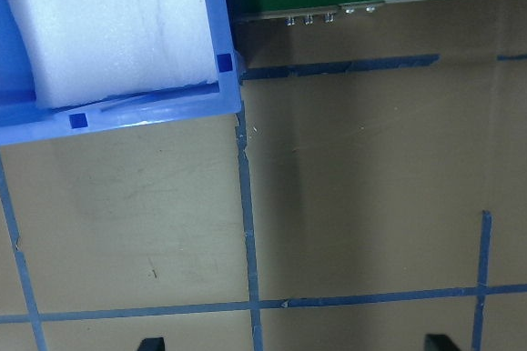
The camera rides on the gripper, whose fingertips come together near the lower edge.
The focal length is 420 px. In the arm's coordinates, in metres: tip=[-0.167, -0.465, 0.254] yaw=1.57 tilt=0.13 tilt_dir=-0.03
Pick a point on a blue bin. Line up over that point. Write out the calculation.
Blue bin: at (2, 114)
Where the gripper would land: (273, 189)
Gap right in the image ≈ -0.209 m
Gap up in the image ≈ 0.082 m
Image right, in the arm's axes = (cos(yaw), sin(yaw)) = (cos(1.57), sin(1.57)) = (0.001, 1.000)
Image up, in the arm's axes = (-sin(yaw), cos(yaw)) = (-1.000, 0.001)
Move = gap right × image right + gap up × image up = -0.209 × (0.001, 1.000) + 0.082 × (-1.000, 0.001) = (-0.082, -0.209) m
New position = tip + move = (-0.167, -0.465) + (-0.082, -0.209) = (-0.249, -0.674) m
Length of the move = √((-0.082)² + (-0.209)²) = 0.225 m
Lined up already (within 0.02 m)? 0.225 ≥ 0.02, so no
